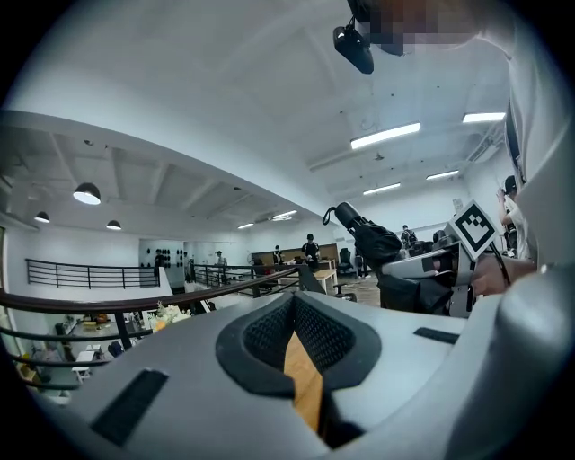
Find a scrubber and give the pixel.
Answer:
Not visible
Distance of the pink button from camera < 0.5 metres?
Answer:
Can't see any pink button
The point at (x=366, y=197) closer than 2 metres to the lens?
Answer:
No
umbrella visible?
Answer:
Yes
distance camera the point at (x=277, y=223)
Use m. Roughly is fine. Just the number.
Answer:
7.0
